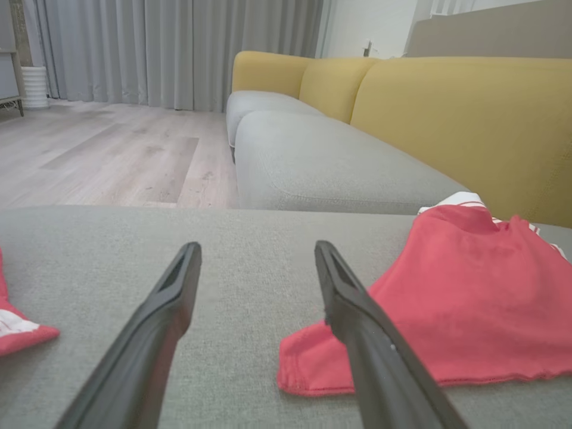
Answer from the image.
Between the surface at [518, 361] and the surface at [46, 162], which is further from where the shot was taken?
surface at [46, 162]

Tell me: the surface at [93, 267] or the surface at [103, 127], which is nearer the camera?
surface at [93, 267]

how far apart the surface at [93, 267] and the surface at [233, 128]
Answer in m. No need to be exact. Number only.
1.6

What's the straight distance from the surface at [306, 62] over to the surface at [183, 171] (m)? No need to be exact. Number only.
1.7

Check: the surface at [233, 128] nearer than 3 meters to camera?
yes

